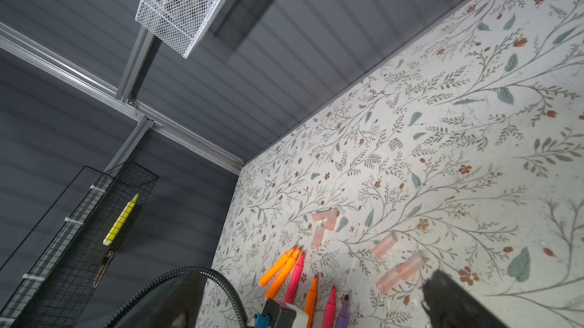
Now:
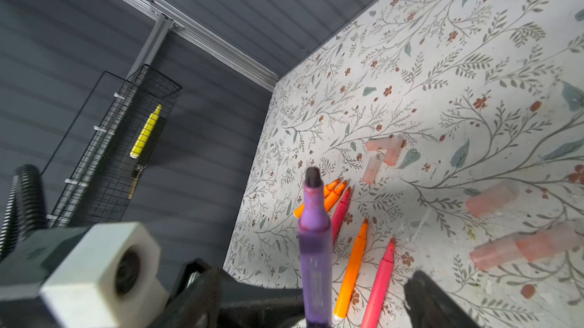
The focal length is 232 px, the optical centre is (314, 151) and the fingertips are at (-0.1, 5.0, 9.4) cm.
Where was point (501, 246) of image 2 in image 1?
[390, 274]
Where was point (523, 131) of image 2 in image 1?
[397, 201]
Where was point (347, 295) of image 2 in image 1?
out of view
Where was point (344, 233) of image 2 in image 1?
[301, 291]
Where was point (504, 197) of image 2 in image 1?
[391, 243]
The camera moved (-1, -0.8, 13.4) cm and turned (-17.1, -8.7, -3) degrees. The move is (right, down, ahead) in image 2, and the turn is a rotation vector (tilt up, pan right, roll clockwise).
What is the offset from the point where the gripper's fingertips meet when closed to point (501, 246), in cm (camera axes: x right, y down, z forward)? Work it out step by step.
Match in image 1: (390, 274)
Lens distortion: small
Without the rotation = (390, 274) rotated by (17.1, 8.7, 3) degrees = (416, 204)
Parallax in x = 416 − 501 = -85 px
Pixels from centre = 416 − 314 = 102 px
Depth = (focal length × move right − pixels from centre × move ahead) ÷ parallax = (232 × (-1) − 102 × 13.4) ÷ (-85) = (-232 − 1366.8) ÷ (-85) = -1598.8 ÷ (-85) = 18.8 cm
Right of the camera ≈ 15.3 cm
Down from the camera ≈ 7.2 cm
From the fingertips = (right, down, depth) − fingertips = (15.3, 7.2, 18.8) − (-0.1, 5.0, 9.4) = (15.4, 2.2, 9.4) cm
Between the fingers? no
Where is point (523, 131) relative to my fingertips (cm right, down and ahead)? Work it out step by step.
Match in image 1: (397, 201)
Lens distortion: small
Without the rotation = (397, 201) rotated by (17.1, 8.7, 3) degrees = (436, 137)
Parallax in x = 436 − 523 = -87 px
Pixels from centre = 436 − 314 = 122 px
Depth = (focal length × move right − pixels from centre × move ahead) ÷ parallax = (232 × (-1) − 122 × 13.4) ÷ (-87) = (-232 − 1634.8) ÷ (-87) = -1866.8 ÷ (-87) = 21.5 cm
Right of the camera ≈ 19.5 cm
Down from the camera ≈ -1.7 cm
From the fingertips = (right, down, depth) − fingertips = (19.5, -1.7, 21.5) − (-0.1, 5.0, 9.4) = (19.6, -6.7, 12.1) cm
Between the fingers? no
